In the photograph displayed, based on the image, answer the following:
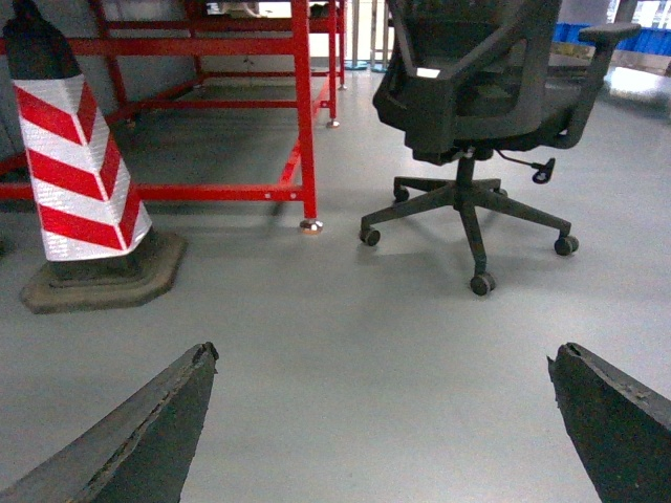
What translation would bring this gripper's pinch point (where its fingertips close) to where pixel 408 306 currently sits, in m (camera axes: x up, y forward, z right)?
(-0.094, 0.948, 0.157)

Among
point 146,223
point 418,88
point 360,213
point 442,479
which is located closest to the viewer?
point 442,479

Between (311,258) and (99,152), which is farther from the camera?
(311,258)

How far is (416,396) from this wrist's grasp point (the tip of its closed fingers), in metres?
0.769

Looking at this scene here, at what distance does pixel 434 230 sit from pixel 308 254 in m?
0.433

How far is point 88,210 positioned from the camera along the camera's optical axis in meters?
1.007

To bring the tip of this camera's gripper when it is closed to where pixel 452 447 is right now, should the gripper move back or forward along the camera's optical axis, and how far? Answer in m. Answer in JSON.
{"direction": "forward", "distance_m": 0.625}

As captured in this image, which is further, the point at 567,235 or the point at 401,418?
the point at 567,235

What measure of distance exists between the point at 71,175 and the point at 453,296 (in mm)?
964

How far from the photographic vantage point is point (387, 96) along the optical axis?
113.6 cm

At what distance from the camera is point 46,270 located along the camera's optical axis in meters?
1.131

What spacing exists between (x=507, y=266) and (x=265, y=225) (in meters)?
0.779

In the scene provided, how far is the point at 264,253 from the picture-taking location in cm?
127.5

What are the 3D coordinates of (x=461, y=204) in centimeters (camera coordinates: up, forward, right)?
(16.0, 123.3, 35.2)

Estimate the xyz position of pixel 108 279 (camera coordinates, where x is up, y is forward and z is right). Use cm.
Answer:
(-5.1, 107.7, -59.7)

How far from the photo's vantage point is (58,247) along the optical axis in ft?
3.388

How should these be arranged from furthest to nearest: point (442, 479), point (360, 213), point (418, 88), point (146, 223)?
1. point (360, 213)
2. point (146, 223)
3. point (418, 88)
4. point (442, 479)

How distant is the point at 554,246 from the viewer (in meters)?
1.300

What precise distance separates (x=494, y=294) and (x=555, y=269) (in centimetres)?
23.8

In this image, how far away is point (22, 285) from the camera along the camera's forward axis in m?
1.131

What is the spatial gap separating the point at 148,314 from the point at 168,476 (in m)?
1.038

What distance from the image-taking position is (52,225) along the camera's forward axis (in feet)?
3.316

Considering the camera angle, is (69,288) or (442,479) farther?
(69,288)

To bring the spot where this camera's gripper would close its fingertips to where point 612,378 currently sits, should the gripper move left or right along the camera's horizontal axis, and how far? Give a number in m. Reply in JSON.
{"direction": "right", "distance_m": 0.044}

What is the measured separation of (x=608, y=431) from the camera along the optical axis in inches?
3.13

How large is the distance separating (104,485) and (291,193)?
1289 mm

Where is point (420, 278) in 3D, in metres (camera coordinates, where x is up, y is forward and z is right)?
(-0.051, 1.153, 0.217)
